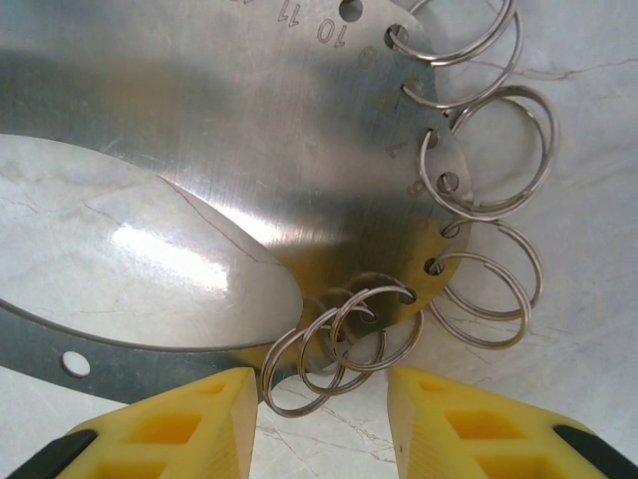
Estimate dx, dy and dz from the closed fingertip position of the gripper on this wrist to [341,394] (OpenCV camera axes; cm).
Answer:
(0.6, 0.5, 1.0)

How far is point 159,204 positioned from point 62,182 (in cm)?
2.5

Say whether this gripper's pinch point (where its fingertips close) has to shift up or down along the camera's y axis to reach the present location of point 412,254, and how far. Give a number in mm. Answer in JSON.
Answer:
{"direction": "up", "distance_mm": 32}

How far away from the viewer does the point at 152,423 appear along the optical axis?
0.234 ft

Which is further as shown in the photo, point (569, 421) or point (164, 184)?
point (164, 184)

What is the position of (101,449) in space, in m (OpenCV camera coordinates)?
(-0.033, 0.032, 0.060)

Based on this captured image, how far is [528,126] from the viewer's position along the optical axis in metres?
0.08

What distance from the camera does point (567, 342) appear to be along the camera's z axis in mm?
92

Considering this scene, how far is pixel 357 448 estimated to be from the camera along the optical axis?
0.11 meters

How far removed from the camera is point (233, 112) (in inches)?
3.35

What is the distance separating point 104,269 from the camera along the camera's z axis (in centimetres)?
10.1

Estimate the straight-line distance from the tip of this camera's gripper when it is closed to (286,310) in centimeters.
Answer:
2.0

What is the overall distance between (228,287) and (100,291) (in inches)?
1.42

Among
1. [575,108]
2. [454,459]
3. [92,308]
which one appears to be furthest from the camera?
[92,308]

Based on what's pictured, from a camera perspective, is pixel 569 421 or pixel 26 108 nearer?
pixel 569 421

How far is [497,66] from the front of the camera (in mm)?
77

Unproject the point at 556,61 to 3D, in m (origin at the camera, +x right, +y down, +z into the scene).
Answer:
(0.047, -0.035, 0.075)

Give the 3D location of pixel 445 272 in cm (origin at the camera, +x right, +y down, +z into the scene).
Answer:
(3.0, 0.7, 8.9)

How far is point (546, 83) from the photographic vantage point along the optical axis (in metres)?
0.08

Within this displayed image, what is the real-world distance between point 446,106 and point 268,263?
0.172ft

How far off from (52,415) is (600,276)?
15.4cm

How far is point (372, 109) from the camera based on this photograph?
82 millimetres

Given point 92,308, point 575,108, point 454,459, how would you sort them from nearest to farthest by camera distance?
point 454,459 < point 575,108 < point 92,308

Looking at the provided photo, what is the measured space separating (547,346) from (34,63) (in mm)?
136

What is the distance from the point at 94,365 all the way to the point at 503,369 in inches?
4.35

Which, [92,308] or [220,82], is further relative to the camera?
[92,308]

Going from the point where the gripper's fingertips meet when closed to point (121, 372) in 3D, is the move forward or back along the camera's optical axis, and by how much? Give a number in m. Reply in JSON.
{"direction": "forward", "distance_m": 0.018}
